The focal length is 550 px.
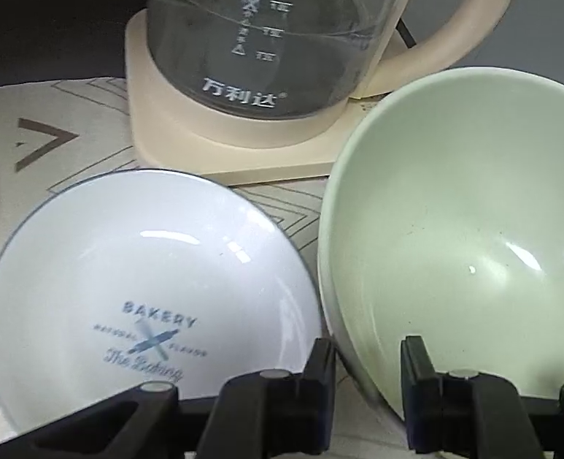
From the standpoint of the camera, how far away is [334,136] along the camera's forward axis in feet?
1.124

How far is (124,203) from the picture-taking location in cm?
28.9

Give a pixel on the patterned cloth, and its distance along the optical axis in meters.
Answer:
(34, 142), 0.318 meters

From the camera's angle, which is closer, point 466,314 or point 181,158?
point 466,314

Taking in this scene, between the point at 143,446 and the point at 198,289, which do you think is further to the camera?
the point at 198,289

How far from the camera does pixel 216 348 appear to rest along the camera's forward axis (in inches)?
11.09

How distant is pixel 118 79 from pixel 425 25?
0.344m

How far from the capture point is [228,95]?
0.932 feet

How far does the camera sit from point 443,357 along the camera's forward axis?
0.196 meters

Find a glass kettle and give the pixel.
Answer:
[290, 11]

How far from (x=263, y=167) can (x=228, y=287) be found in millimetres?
75

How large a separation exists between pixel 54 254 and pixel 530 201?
233 mm

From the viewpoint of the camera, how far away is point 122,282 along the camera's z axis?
28.5cm

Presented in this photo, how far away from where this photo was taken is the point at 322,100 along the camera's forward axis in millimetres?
303

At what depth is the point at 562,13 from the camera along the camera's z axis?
0.575 metres

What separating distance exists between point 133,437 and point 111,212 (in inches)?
8.77

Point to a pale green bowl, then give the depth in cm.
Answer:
[516, 245], 21.0 cm

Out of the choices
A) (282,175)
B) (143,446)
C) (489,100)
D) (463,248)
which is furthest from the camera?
(282,175)

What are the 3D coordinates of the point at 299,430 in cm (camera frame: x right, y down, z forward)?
(0.3, 4.0, 10.2)

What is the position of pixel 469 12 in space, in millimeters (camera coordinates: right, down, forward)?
(107, -129, 287)
